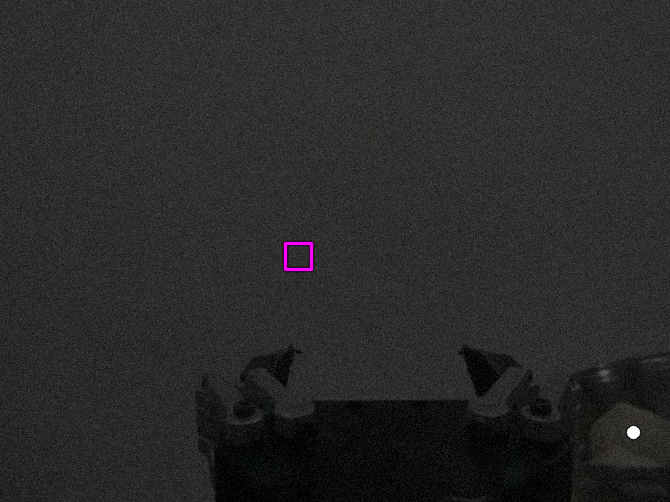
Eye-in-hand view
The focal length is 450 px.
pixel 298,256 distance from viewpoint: 68 cm
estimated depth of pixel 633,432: 41 cm
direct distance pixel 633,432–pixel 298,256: 47 cm
